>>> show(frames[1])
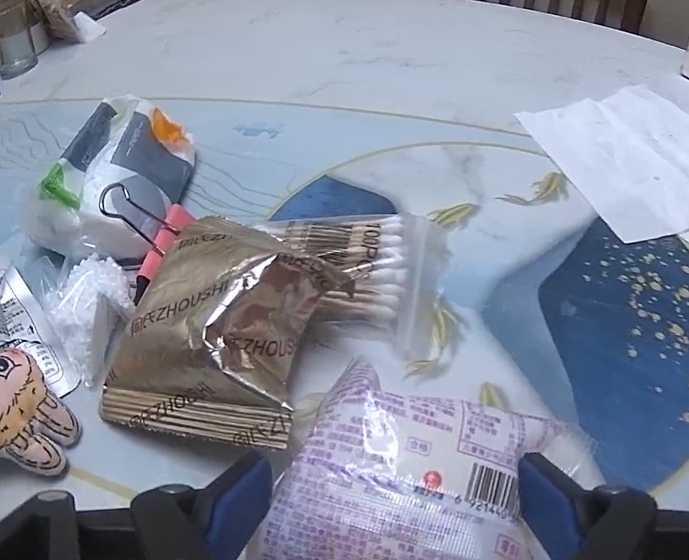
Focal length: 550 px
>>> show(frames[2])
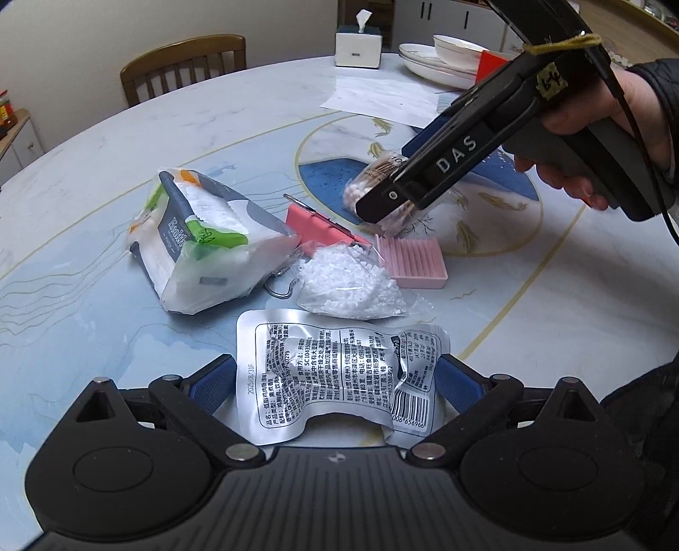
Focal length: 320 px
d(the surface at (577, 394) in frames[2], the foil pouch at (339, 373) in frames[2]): 4 inches.
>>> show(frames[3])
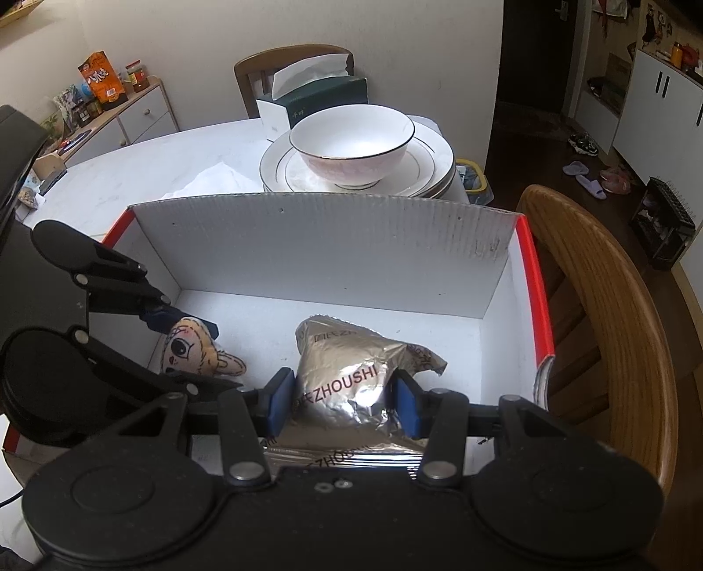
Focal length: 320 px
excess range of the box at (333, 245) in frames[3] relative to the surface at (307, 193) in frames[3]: 1 inch.
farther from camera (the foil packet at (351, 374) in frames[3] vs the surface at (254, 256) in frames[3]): The surface at (254, 256) in frames[3].
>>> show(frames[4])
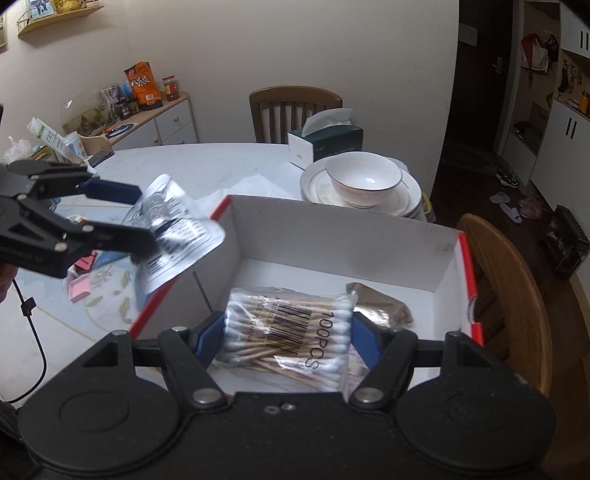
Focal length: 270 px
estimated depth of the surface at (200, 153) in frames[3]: 19 inches.
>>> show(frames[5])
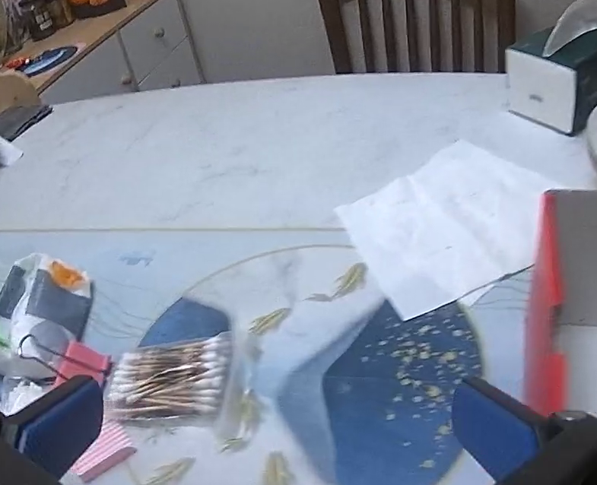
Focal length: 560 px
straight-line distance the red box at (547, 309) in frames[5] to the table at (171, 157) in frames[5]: 19 inches.
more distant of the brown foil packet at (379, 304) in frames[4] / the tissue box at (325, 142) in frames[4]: The tissue box.
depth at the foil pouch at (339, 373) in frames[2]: 5 inches.
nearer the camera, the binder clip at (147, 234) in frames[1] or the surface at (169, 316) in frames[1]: The surface at (169, 316) in frames[1].
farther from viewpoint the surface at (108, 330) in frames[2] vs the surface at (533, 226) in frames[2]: The surface at (533, 226) in frames[2].
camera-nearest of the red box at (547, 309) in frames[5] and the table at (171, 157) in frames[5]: The red box.
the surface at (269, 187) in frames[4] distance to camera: 21 inches.
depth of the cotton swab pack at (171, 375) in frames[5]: 14 inches.
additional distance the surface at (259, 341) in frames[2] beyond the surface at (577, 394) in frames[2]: 3 inches.
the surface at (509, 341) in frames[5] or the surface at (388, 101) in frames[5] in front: The surface at (509, 341) in frames[5].
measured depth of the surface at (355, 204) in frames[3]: 7 inches.
